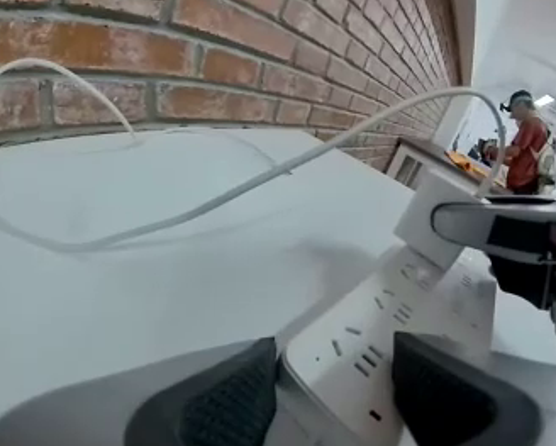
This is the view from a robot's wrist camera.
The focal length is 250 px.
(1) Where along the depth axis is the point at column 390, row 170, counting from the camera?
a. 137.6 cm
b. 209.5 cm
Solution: a
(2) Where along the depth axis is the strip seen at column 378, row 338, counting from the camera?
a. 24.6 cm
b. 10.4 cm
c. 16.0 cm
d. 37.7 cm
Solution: b
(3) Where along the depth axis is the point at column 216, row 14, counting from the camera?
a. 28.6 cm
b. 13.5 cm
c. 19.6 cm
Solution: a
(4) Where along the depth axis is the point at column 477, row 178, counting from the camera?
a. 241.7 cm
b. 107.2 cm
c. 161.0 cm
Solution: b
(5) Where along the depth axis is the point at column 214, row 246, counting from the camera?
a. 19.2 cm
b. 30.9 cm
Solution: a
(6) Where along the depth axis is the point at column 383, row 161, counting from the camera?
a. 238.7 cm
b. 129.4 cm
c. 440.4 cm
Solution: b
